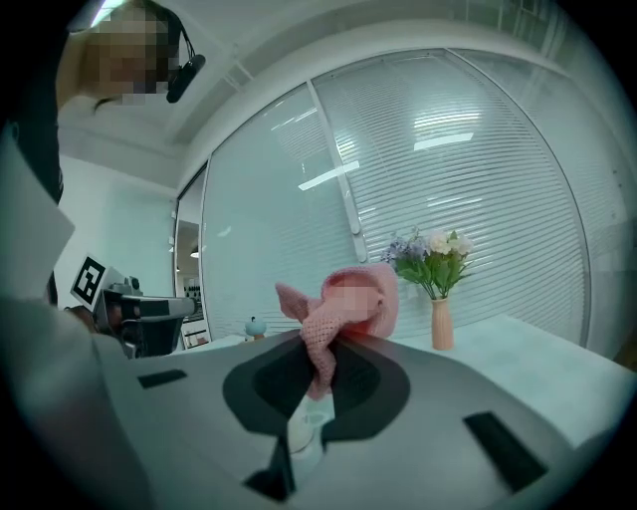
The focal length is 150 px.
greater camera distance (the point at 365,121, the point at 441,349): point at 365,121
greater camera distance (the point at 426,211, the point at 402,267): point at 426,211
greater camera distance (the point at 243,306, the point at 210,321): point at 210,321
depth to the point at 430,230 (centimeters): 41
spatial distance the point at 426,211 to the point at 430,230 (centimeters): 6
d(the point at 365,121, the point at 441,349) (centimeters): 88
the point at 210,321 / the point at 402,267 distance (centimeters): 122
